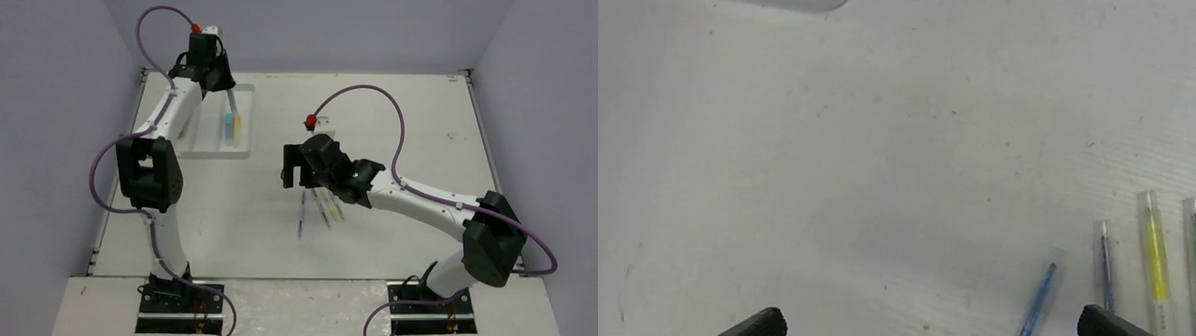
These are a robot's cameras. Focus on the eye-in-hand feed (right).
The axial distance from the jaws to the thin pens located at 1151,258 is 2.9 inches.
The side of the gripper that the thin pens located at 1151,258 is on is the right.
